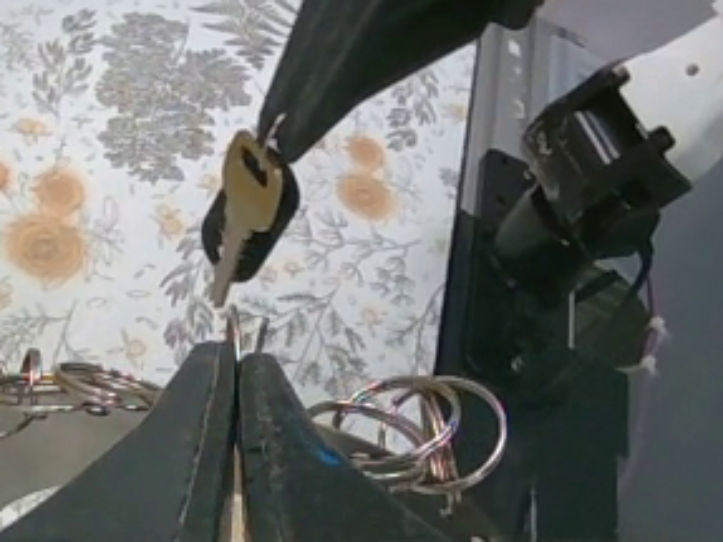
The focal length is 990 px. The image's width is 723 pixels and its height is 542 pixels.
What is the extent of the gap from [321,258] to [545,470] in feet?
0.590

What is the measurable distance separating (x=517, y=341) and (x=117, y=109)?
28.9 cm

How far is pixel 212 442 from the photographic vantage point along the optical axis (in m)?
0.103

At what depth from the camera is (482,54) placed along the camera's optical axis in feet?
2.665

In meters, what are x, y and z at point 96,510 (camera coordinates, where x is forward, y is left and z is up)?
(0.083, 0.023, -0.020)

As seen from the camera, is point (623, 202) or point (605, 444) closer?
point (623, 202)

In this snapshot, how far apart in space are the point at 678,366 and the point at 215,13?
40.4 centimetres

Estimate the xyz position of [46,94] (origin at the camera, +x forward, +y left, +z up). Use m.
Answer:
(0.592, 0.195, 0.109)

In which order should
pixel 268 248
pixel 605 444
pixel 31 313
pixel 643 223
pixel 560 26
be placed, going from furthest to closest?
pixel 560 26 → pixel 605 444 → pixel 643 223 → pixel 31 313 → pixel 268 248

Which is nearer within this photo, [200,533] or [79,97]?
[200,533]

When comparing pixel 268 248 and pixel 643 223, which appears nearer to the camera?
pixel 268 248

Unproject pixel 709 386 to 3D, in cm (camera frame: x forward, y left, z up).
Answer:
(69.3, -23.1, -7.7)

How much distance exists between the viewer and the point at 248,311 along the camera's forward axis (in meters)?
0.564

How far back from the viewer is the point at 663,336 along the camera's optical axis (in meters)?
0.697

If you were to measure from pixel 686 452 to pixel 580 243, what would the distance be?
0.511ft

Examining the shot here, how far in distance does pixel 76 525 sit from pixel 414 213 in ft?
1.951

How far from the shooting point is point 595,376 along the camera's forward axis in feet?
2.126

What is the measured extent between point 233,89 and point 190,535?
611 mm

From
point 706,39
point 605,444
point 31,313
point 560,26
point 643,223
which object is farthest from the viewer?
point 560,26

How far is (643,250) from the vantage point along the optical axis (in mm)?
618

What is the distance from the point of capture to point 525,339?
2.074 ft

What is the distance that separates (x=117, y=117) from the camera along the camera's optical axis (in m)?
0.606

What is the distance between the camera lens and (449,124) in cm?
74.4
